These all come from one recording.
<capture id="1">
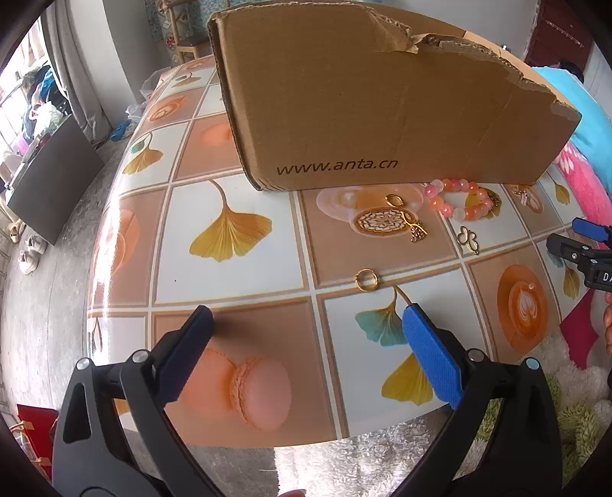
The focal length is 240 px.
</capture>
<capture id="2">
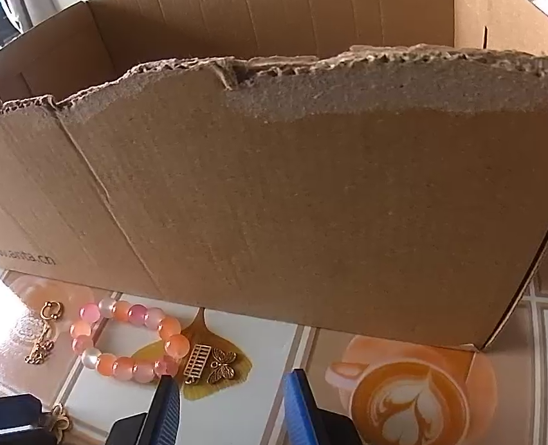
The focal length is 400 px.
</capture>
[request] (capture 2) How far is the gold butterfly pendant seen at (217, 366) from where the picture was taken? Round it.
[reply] About 15 centimetres from the camera.
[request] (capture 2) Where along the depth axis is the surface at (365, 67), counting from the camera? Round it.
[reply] Looks like 7 centimetres.
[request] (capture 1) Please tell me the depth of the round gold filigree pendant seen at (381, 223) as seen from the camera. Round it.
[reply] Estimated at 14 centimetres.
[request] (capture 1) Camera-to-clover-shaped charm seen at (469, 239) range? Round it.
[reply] Roughly 14 centimetres.
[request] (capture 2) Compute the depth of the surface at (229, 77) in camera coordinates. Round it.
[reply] The depth is 8 centimetres.
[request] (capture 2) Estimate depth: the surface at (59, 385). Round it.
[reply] It's roughly 15 centimetres from the lens.
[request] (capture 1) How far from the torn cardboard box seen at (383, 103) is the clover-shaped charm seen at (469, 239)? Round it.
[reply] My estimate is 11 centimetres.
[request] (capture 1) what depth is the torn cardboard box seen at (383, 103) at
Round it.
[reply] Its depth is about 10 centimetres.
